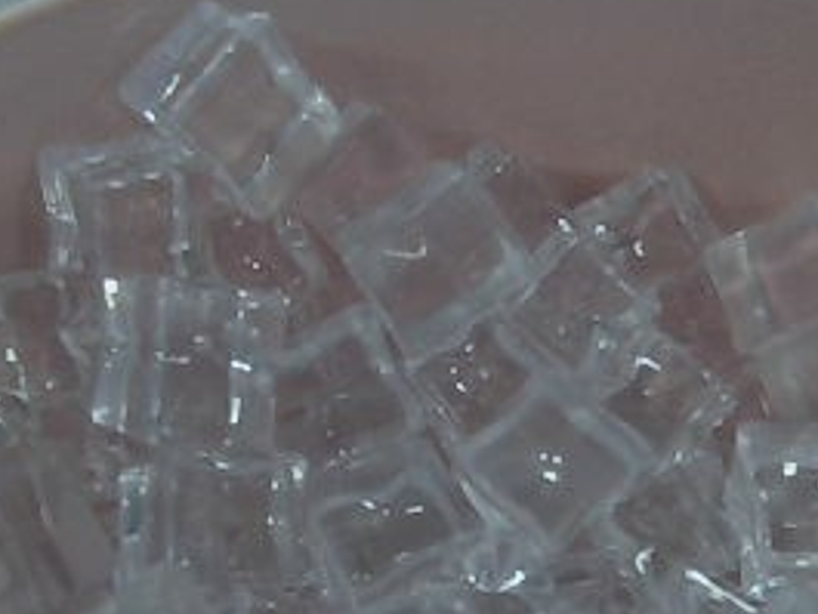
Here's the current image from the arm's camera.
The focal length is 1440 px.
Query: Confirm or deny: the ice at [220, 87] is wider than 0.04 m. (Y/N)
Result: N
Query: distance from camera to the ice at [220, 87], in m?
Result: 0.225 m
